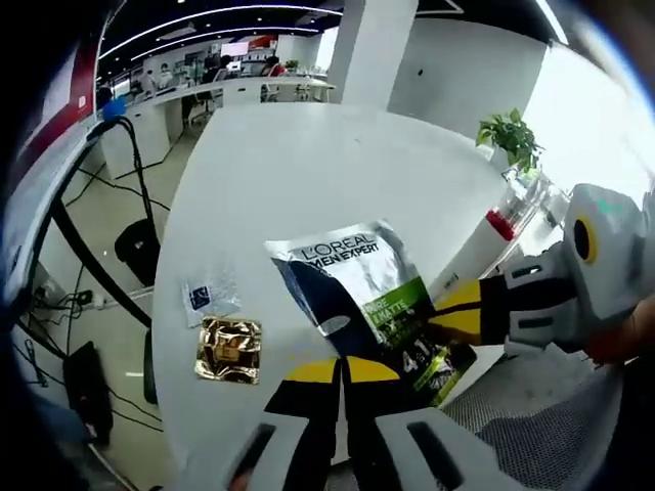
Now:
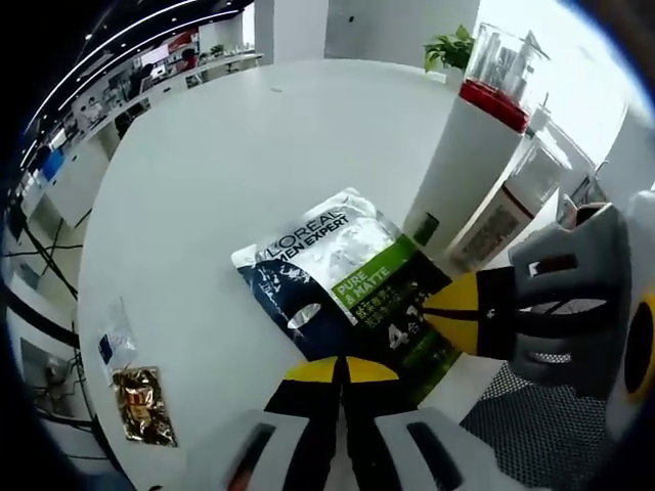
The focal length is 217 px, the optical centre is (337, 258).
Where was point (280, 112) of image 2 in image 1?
[363, 168]
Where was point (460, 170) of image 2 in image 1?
[475, 254]
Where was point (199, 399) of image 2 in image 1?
[295, 348]
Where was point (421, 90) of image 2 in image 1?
[468, 169]
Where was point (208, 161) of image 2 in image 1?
[311, 191]
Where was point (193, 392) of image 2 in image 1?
[292, 342]
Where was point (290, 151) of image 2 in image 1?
[373, 207]
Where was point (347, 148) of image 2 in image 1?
[410, 217]
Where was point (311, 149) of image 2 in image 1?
[387, 211]
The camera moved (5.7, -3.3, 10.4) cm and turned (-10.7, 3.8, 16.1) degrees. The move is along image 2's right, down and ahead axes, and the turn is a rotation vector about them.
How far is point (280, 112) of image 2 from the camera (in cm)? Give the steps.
Same point in image 1: (363, 168)
Lens distortion: too large to triangulate
Depth by eye ≈ 29.2 cm
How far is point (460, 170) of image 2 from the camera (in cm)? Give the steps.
Same point in image 1: (475, 254)
Lens distortion: too large to triangulate
Depth by eye ≈ 9.6 cm
